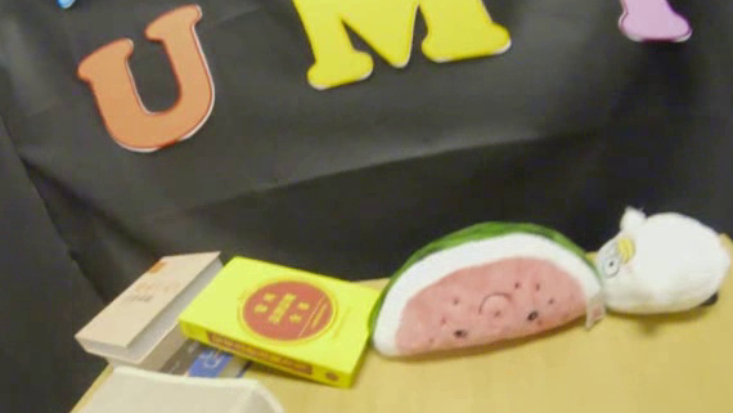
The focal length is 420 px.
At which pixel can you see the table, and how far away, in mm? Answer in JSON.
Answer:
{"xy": [633, 386], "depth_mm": 351}

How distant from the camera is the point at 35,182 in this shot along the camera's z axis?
2.700 feet

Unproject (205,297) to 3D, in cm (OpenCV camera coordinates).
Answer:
(-22.8, 14.4, 54.1)

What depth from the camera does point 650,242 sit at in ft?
1.41

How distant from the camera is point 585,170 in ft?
2.22

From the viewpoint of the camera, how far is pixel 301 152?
0.74 m

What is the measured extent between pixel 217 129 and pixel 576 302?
2.222 ft

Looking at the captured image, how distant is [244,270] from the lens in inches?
23.86

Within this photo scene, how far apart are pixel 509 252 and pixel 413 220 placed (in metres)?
0.31

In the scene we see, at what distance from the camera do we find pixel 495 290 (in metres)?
0.45

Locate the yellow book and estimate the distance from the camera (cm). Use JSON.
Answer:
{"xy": [286, 319], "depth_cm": 51.0}

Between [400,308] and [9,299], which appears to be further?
[9,299]

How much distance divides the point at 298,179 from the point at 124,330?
425 millimetres

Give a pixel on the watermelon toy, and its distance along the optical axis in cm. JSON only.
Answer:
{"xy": [485, 290], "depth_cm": 45.6}

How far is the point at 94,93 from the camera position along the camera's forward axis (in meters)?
0.73

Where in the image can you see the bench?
(697, 386)

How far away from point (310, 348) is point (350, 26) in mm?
585

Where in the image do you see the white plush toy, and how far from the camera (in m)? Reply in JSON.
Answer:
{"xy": [665, 260], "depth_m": 0.406}

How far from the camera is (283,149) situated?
2.423 ft

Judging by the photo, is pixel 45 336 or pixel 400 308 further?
pixel 45 336

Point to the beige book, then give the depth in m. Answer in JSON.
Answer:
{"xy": [151, 306], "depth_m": 0.550}

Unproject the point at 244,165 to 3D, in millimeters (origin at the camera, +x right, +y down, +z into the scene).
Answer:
(-224, -94, 757)
